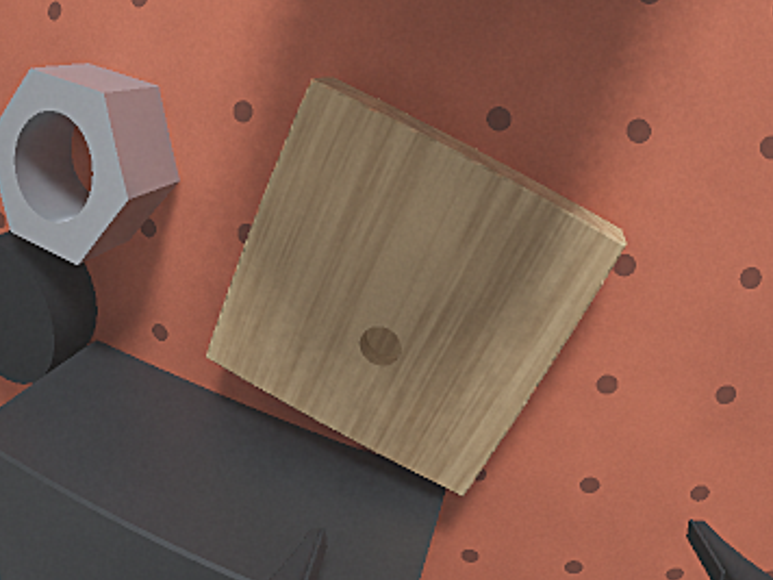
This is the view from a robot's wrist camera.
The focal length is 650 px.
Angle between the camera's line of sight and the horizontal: 66°
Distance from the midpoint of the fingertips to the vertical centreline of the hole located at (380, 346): 4.0 centimeters
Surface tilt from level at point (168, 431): 90°
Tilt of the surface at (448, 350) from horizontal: 0°
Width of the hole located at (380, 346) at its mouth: 0.9 centimeters
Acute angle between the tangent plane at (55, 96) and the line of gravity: 90°
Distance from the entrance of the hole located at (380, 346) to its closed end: 0.5 centimeters
